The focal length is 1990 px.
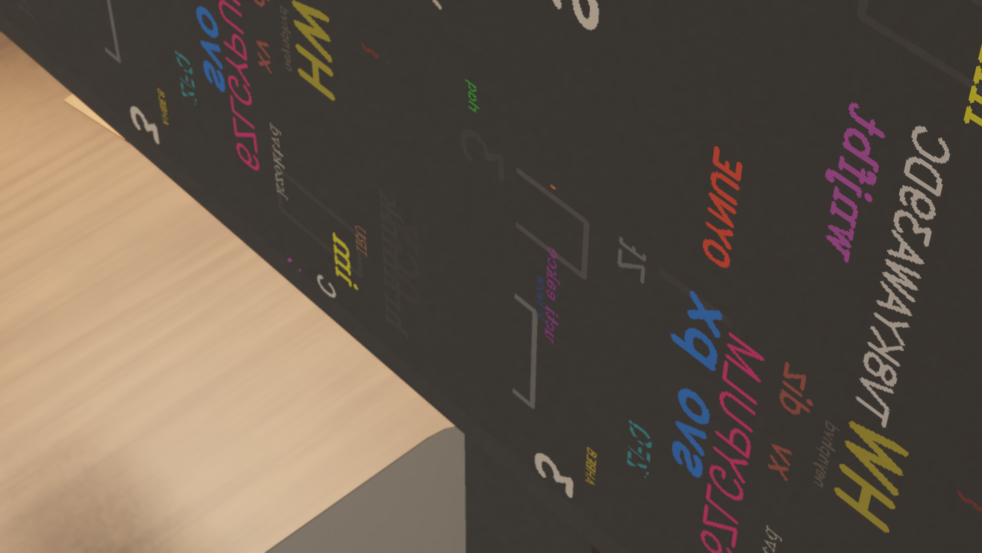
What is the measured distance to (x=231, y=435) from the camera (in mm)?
771

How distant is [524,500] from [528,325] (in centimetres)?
9.6

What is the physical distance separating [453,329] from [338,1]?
0.100 meters

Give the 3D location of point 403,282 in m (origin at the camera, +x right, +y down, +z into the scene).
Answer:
(-0.024, 0.002, 0.558)

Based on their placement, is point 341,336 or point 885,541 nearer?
point 885,541

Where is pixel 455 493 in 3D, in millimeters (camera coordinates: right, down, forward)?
(-13, 80, 740)

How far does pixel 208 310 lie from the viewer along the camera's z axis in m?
0.815

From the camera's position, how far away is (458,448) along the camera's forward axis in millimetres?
754

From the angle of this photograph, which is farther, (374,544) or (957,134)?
(374,544)

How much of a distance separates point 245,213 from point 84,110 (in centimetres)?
30.3

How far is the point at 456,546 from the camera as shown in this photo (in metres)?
0.723

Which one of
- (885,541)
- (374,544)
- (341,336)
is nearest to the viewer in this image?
(885,541)

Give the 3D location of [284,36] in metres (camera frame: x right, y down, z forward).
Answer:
(-0.056, -0.065, 0.537)

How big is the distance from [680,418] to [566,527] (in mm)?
111

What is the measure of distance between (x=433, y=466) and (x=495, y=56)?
1.025 ft

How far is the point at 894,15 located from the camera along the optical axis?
0.354 m

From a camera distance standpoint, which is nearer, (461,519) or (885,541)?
(885,541)

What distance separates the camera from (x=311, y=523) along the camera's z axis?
2.396ft

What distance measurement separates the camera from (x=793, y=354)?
0.431 m

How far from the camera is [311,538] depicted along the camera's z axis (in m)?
0.726

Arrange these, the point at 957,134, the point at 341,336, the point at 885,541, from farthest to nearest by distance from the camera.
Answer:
the point at 341,336 → the point at 885,541 → the point at 957,134

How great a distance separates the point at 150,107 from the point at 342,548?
0.607 feet

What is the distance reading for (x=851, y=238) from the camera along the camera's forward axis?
395 mm
